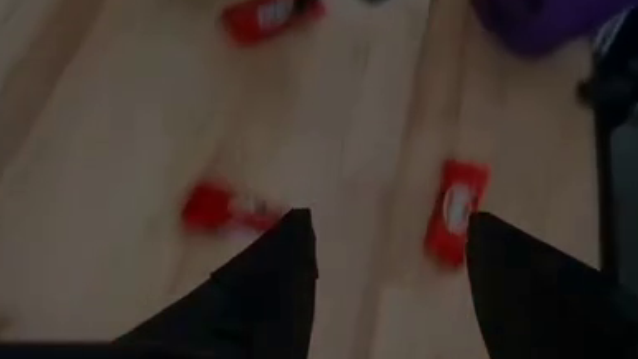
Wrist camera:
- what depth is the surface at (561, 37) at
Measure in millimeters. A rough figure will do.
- 481 mm
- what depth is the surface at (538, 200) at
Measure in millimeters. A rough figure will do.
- 454 mm
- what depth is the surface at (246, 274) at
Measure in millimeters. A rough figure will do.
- 78 mm
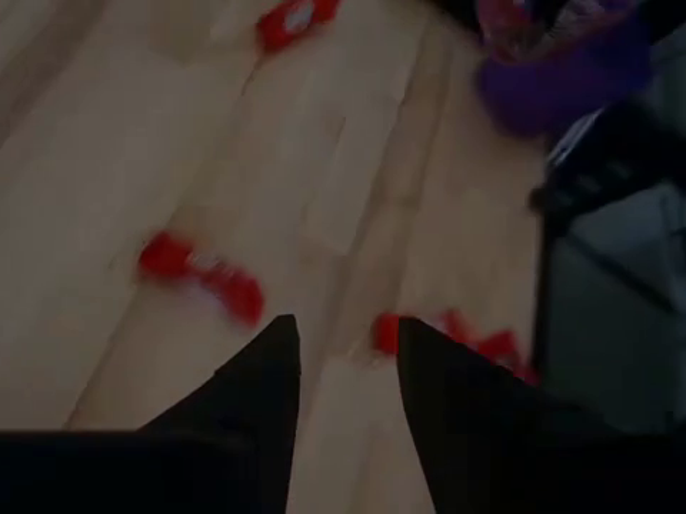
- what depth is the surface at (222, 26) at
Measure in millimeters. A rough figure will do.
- 385 mm
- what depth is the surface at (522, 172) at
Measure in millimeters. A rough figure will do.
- 525 mm
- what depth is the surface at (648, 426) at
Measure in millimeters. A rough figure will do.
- 1869 mm
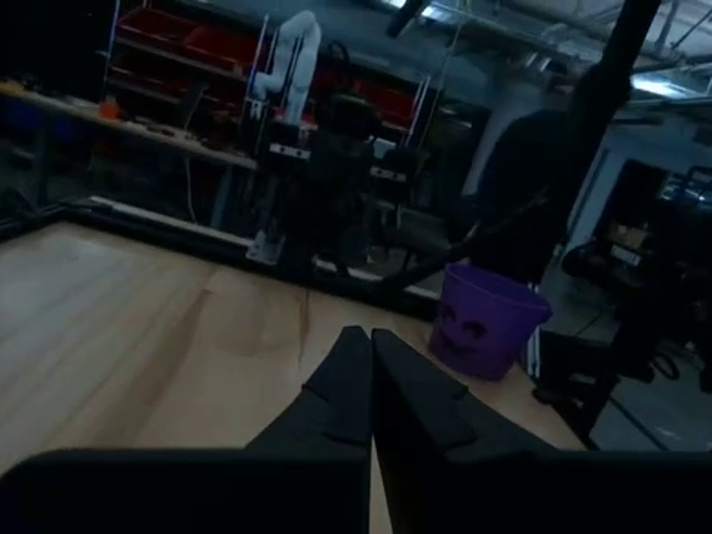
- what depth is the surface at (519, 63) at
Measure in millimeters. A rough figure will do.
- 5375 mm
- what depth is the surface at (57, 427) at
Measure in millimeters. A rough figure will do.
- 319 mm
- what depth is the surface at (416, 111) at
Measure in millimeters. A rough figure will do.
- 5193 mm
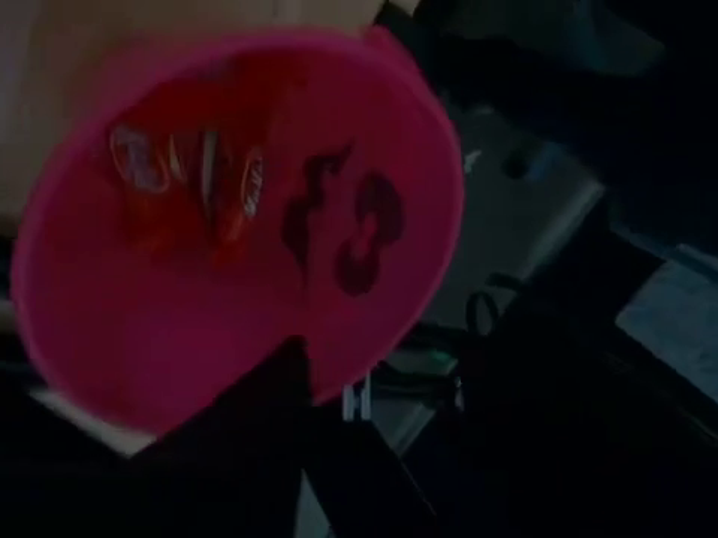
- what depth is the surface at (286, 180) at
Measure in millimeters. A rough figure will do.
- 257 mm
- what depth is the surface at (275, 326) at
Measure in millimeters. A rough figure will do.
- 225 mm
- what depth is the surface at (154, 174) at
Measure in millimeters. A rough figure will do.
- 221 mm
